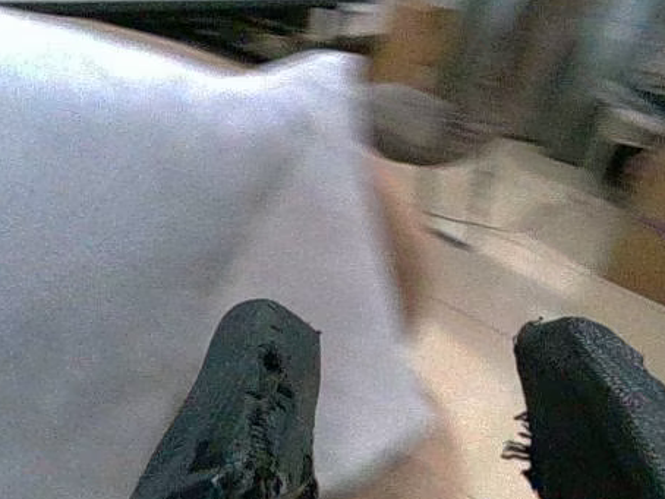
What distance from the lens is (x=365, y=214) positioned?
0.541m

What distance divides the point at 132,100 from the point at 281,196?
0.418 feet

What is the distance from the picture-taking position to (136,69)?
0.458 metres

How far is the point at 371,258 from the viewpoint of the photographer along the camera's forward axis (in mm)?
540

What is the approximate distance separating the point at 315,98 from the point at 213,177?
12.5cm

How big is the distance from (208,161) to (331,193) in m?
0.109

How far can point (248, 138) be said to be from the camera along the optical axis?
0.476 meters

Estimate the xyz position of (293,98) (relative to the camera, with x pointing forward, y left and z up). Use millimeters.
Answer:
(510, 32, 125)

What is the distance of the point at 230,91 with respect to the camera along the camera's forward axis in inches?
19.05

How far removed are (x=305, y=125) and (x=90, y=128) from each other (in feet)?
0.547

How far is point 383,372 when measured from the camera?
0.541 metres

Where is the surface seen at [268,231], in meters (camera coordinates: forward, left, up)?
(0.478, 0.050, 0.013)

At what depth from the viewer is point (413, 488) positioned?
0.616 metres

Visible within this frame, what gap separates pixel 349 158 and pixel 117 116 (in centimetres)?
19.3

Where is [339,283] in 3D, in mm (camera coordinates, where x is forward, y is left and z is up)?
(511, -6, -29)

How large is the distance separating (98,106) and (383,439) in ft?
1.191

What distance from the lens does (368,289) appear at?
53.2cm

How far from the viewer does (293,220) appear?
0.490 metres
